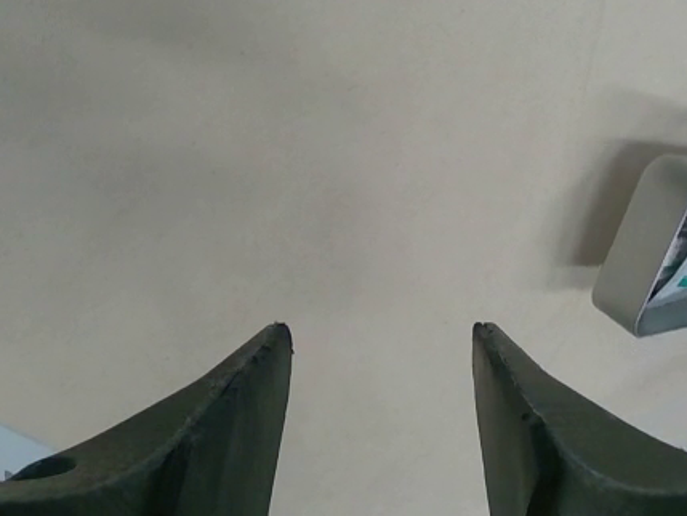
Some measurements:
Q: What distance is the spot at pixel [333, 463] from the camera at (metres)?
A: 0.330 metres
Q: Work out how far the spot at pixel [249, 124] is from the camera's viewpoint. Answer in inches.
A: 8.7 inches
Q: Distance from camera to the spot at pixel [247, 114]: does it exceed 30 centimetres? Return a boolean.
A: false
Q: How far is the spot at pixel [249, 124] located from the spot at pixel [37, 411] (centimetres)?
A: 13.0 centimetres
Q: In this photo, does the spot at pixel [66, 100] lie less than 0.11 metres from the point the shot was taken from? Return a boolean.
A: false
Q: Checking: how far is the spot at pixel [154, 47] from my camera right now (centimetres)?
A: 19.6 centimetres
